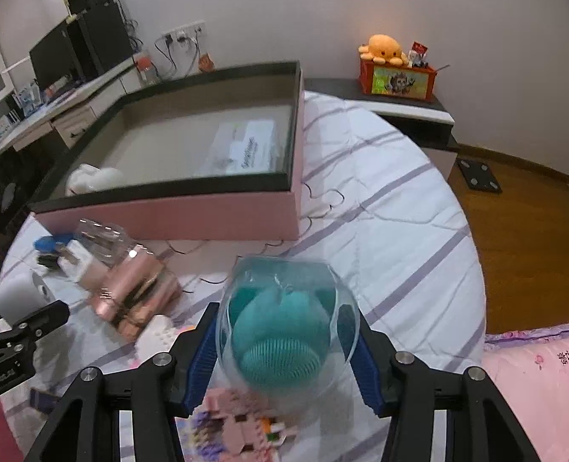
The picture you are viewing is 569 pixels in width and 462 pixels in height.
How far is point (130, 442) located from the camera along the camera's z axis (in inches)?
3.88

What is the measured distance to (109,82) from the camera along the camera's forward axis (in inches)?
32.77

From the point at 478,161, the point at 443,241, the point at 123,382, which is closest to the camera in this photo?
the point at 123,382

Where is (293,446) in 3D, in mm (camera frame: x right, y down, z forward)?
(5, 110, 99)

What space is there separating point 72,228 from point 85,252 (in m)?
0.087

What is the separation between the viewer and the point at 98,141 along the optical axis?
276mm

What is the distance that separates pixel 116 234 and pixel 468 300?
26.3 centimetres

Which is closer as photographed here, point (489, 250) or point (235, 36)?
point (489, 250)

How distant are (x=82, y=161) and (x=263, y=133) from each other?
24.1 centimetres

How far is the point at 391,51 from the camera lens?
80.3 cm

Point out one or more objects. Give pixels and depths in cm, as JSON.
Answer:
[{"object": "nightstand", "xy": [409, 111], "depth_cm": 88.3}, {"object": "teal silicone brush", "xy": [282, 335], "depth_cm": 8.0}]

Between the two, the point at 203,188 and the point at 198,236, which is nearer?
the point at 203,188

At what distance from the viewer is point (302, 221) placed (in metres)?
0.189

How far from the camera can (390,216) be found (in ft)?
0.603

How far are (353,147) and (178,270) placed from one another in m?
0.192

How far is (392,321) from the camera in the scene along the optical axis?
137 mm

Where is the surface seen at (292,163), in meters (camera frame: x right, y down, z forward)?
(0.005, -0.040, 0.151)

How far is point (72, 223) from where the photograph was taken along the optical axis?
0.183 m
